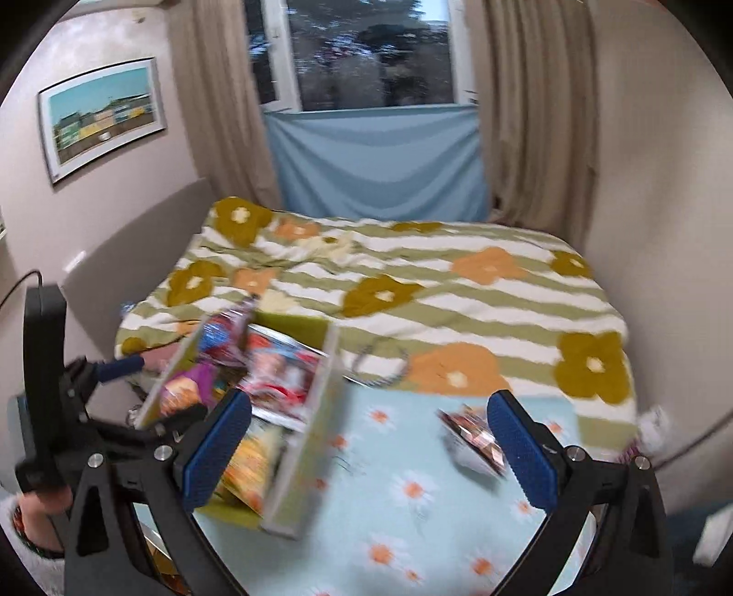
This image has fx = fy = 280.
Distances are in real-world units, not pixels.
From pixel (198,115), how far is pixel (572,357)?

~202.8 centimetres

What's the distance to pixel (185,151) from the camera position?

Its depth is about 121.4 centimetres.

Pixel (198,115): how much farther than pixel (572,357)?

Around 46.8 centimetres deeper.

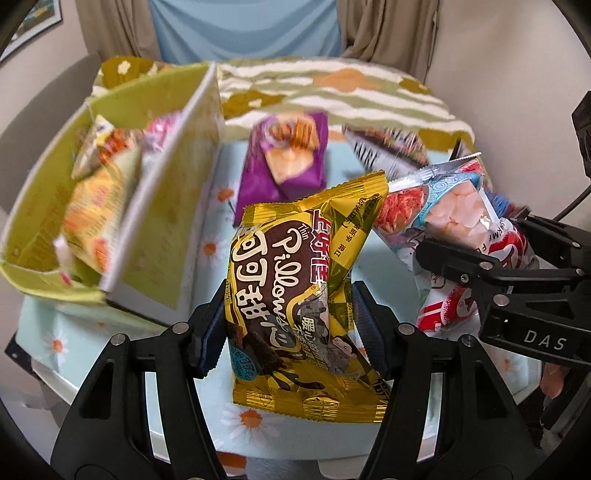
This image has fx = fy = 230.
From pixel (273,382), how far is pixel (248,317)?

~3.6 centimetres

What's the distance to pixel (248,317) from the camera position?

Its depth is about 8.3 centimetres.

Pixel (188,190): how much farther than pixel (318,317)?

Around 11.6 centimetres deeper.

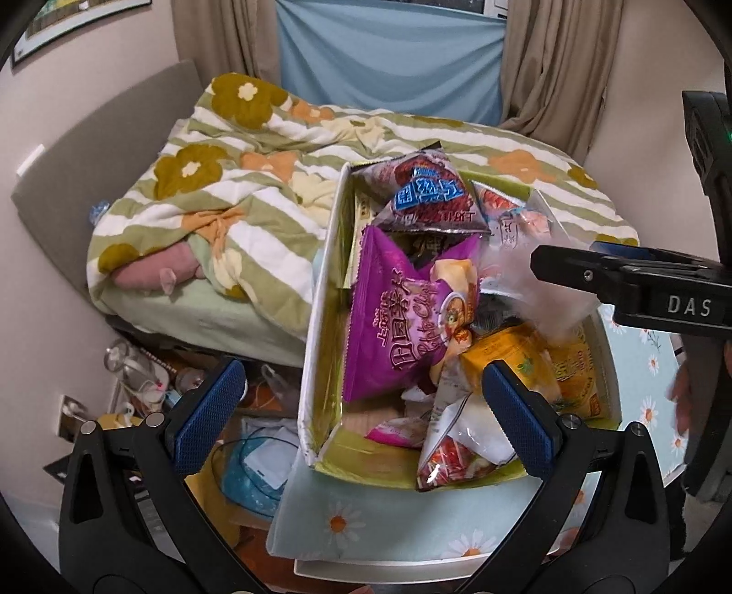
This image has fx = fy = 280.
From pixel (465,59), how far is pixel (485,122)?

~39.8 centimetres

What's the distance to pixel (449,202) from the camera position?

Its depth is about 23.1 centimetres.

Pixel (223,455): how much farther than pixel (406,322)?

Around 42.6 centimetres deeper.

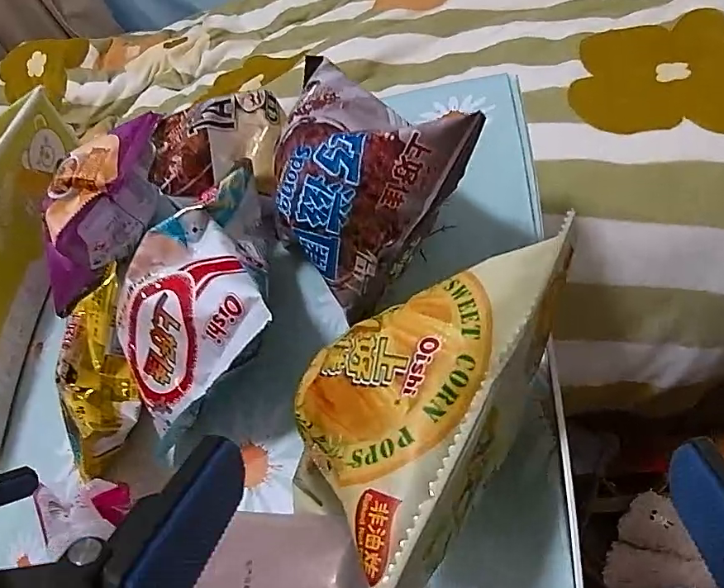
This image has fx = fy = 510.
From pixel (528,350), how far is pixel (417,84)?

~63.9 centimetres

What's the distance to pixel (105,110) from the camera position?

Its depth is about 109.6 centimetres.

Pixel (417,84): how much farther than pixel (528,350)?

Around 55.4 centimetres deeper.

